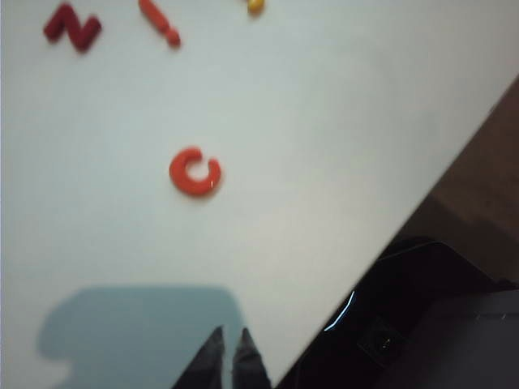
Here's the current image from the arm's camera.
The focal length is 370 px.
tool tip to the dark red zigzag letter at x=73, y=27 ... 0.179 m
